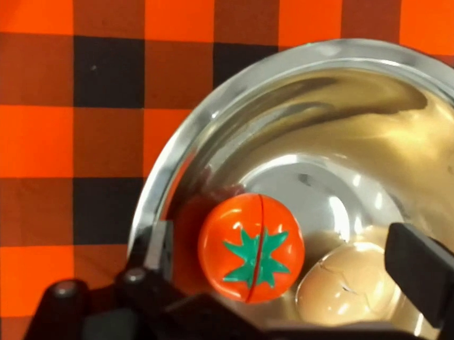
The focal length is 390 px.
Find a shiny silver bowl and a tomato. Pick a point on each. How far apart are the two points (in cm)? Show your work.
Shiny silver bowl: at (331, 53), depth ≈ 16.8 cm
Tomato: at (235, 255), depth ≈ 20.3 cm
Gap in the image plane ≈ 10.0 cm
Depth gap = 20.3 - 16.8 = 3.5 cm
Total distance = sqrt(gap in the image plane^2 + depth gap^2) = sqrt(10.0^2 + 3.5^2) = 10.6 cm
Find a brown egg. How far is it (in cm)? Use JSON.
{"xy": [344, 287], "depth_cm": 21.8}
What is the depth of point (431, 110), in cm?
18.8
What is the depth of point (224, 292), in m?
0.21
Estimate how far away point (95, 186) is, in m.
0.23
